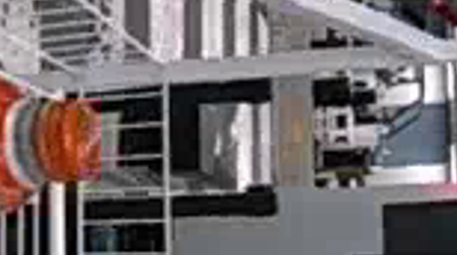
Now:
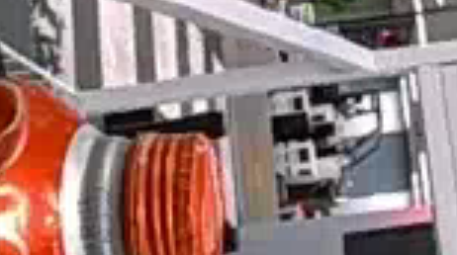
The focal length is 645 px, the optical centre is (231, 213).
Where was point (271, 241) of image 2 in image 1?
[309, 206]
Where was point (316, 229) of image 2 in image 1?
[354, 198]
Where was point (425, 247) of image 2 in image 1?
out of view
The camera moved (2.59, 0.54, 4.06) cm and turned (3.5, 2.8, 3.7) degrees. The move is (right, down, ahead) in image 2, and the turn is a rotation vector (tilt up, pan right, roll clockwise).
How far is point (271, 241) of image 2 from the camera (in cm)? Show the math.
Match in image 1: (309, 206)
Lens distortion: small
With the camera's turn undone = (309, 206) rotated by (-3.5, -2.8, -3.7) degrees = (278, 241)
Disparity in x = 278 - 271 = 7 px, too small to triangulate
Estimated depth: about 221.1 cm
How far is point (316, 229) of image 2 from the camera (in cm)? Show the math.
Match in image 1: (354, 198)
Lens distortion: small
With the camera's turn undone = (354, 198) rotated by (-3.5, -2.8, -3.7) degrees = (322, 231)
Disparity in x = 322 - 316 = 6 px, too small to triangulate
Estimated depth: about 218.9 cm
